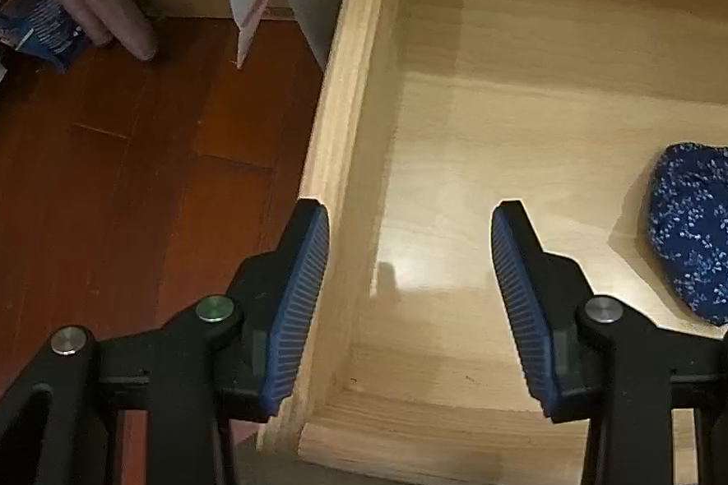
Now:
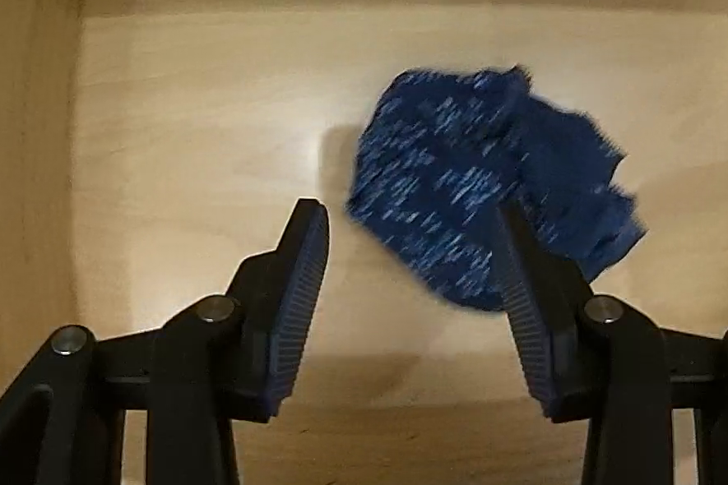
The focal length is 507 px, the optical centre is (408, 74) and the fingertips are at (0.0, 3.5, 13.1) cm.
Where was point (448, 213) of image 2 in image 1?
[717, 236]
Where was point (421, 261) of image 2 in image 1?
[696, 272]
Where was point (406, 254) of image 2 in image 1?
[688, 266]
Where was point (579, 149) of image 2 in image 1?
out of view
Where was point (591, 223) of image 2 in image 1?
out of view
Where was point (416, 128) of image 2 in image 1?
[701, 175]
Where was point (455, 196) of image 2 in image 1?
[722, 224]
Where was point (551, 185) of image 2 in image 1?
out of view
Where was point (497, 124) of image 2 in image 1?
out of view
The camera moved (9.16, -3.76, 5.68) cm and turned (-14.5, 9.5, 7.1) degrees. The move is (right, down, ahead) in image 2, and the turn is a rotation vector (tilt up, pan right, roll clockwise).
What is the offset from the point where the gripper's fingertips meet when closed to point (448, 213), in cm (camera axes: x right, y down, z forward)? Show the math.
Match in image 1: (717, 236)
Lens distortion: too large to triangulate
Depth ≈ 15.0 cm
Right of the camera = (x - centre x) * depth / focal length = (448 - 408) * 15.0 / 507 = 1.2 cm
Down from the camera = (y - centre y) * depth / focal length = (213 - 74) * 15.0 / 507 = 4.1 cm
Offset = (right, down, depth) - fingertips = (1.2, 4.1, 15.0) - (0.0, 3.5, 13.1) = (1.2, 0.6, 1.9) cm
Between the fingers? no
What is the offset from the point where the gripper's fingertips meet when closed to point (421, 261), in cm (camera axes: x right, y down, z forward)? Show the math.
Match in image 1: (696, 272)
Lens distortion: too large to triangulate
Depth ≈ 15.2 cm
Right of the camera ≈ 0.4 cm
Down from the camera ≈ 5.9 cm
Offset = (right, down, depth) - fingertips = (0.4, 5.9, 15.2) - (0.0, 3.5, 13.1) = (0.4, 2.4, 2.1) cm
Between the fingers? no
